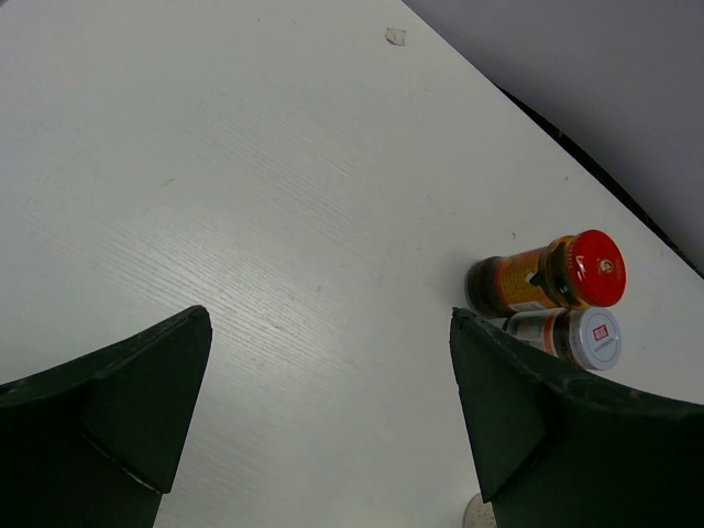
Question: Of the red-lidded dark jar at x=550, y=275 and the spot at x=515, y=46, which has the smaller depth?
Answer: The red-lidded dark jar at x=550, y=275

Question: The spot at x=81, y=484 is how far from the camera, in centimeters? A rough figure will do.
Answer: 8 centimeters

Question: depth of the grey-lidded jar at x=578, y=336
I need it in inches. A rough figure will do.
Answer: 15 inches

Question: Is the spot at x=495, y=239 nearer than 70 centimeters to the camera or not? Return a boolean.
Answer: True

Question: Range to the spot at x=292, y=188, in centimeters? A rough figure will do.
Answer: 40 centimeters

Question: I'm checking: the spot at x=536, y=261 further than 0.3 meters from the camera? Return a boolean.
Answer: True

